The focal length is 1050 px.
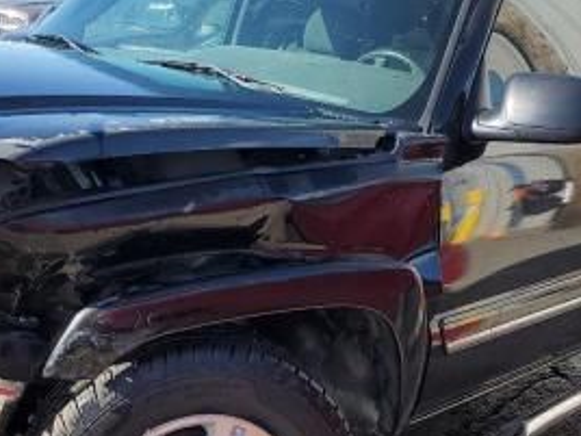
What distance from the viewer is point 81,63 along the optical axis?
3.14 meters

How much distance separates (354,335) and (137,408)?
0.74m

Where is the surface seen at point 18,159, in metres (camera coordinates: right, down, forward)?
(-0.56, -0.12, 2.16)

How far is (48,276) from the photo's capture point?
239cm

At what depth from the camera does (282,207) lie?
2.61 meters

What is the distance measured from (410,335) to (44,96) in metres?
1.19

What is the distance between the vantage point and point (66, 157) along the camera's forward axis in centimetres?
222

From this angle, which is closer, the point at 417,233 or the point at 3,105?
the point at 3,105

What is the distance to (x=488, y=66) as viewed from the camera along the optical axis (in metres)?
3.21

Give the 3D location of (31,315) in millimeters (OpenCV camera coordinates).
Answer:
(-596, 224, 2399)

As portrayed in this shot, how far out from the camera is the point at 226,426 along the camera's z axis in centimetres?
260

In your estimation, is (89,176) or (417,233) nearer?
(89,176)

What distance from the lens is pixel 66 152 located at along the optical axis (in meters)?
2.23

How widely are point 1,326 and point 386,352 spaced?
3.64 feet

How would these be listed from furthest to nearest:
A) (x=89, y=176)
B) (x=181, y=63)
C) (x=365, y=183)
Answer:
(x=181, y=63)
(x=365, y=183)
(x=89, y=176)

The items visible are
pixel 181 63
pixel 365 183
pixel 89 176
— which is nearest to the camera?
pixel 89 176

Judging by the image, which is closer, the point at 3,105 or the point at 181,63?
the point at 3,105

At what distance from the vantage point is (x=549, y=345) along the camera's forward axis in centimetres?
377

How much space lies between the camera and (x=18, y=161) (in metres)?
2.18

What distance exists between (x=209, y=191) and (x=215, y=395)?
0.50 m

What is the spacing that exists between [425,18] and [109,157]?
133 centimetres

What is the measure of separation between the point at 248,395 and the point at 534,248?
4.16 feet

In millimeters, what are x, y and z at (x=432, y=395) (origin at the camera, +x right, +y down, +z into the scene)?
(439, 550, 3235)
